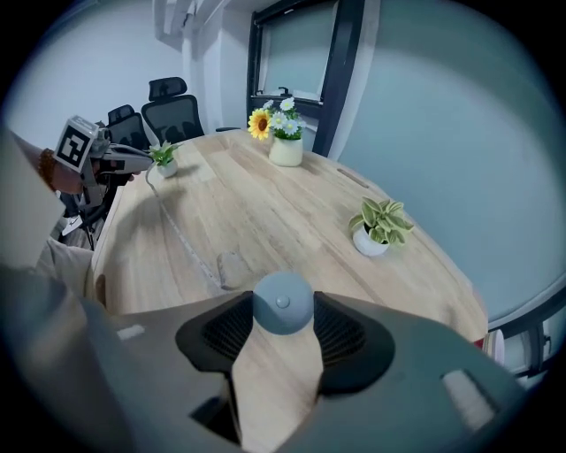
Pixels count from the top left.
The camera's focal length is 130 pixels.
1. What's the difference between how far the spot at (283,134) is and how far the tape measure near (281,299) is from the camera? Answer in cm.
21.6cm
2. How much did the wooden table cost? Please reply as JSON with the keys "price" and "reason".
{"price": null, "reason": "The photo does not show what the table cost."}
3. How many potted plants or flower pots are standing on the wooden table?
Three
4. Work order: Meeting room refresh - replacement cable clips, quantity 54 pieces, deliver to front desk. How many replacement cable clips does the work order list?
The work order lists 54 pieces.
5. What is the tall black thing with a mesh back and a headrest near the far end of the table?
An office chair
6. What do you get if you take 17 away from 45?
28
